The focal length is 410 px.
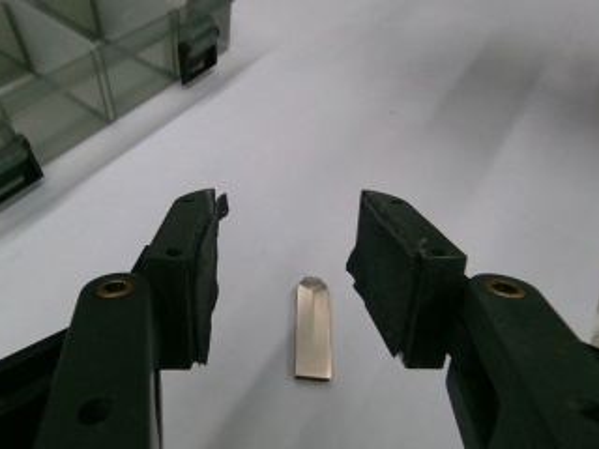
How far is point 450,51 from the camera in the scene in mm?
294

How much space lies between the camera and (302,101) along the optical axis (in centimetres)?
23.4

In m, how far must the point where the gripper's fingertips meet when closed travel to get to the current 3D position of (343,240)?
0.072

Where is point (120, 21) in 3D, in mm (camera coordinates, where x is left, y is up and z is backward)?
(101, 115, -221)

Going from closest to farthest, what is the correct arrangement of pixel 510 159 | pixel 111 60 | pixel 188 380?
pixel 188 380, pixel 111 60, pixel 510 159

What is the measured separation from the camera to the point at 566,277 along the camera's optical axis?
189 mm

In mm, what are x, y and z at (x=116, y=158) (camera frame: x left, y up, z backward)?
(87, 32, -187)

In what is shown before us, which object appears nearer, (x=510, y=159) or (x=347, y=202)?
(x=347, y=202)

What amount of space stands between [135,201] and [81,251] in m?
0.032

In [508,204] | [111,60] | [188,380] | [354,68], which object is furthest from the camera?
[354,68]

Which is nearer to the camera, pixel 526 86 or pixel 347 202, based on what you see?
pixel 347 202

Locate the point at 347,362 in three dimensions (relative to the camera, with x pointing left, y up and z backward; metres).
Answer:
(-0.017, -0.050, -0.148)

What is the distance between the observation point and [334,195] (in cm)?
19.5

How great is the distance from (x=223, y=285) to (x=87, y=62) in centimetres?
11.1

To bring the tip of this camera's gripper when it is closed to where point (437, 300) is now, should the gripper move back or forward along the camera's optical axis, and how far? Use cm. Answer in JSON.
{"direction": "back", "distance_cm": 4.4}

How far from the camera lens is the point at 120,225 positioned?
0.165m

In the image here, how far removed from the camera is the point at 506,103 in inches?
10.43

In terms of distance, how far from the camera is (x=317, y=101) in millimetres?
236

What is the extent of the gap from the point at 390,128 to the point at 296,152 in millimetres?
60

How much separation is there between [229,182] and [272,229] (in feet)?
0.106

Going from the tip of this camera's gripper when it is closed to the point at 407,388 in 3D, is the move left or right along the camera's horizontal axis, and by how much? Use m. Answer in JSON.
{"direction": "right", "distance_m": 0.038}

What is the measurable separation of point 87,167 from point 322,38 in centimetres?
18.2

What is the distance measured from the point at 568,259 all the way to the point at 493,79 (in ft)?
0.458

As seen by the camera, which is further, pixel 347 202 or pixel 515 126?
pixel 515 126

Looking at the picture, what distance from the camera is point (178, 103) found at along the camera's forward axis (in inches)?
8.55

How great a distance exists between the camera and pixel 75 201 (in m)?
0.168

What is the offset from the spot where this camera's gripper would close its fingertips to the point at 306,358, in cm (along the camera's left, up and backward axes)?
(-0.3, -4.5, -3.2)
